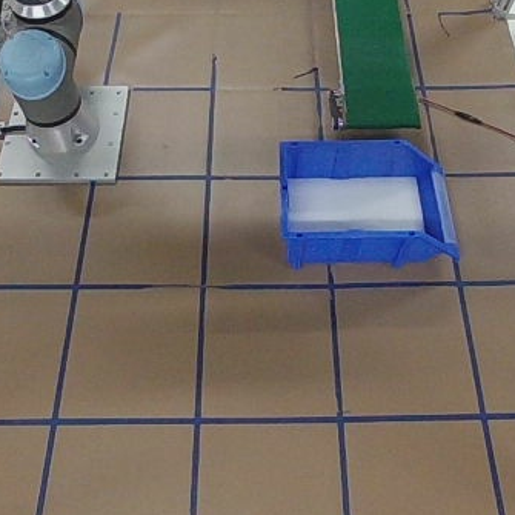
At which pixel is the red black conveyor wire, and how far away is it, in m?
(468, 117), 1.254 m
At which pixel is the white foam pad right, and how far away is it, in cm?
(363, 202), 111.3 cm
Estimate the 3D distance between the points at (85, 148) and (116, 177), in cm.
9.4
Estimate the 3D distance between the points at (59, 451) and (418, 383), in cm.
60.9
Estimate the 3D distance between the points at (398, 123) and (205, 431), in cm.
70.1
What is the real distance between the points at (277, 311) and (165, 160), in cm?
40.9
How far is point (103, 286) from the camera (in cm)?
106.6
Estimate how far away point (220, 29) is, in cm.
139.3
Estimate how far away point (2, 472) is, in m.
0.910
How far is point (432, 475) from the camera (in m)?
0.901
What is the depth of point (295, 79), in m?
1.307
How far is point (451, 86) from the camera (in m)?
1.297
